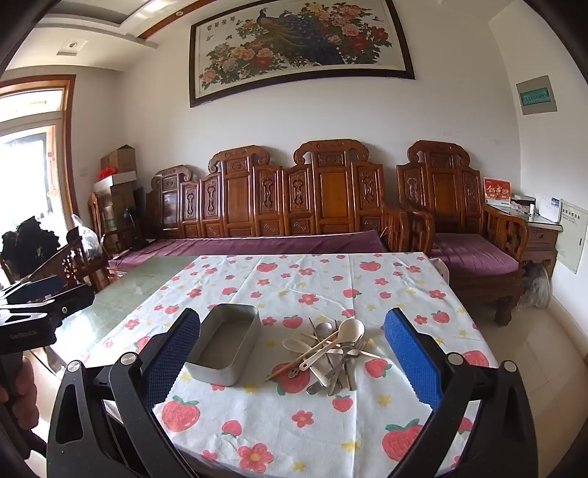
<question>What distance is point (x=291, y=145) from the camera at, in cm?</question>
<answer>152 cm</answer>
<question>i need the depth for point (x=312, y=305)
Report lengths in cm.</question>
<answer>60 cm</answer>
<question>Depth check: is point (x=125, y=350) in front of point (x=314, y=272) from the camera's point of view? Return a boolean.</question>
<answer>true</answer>
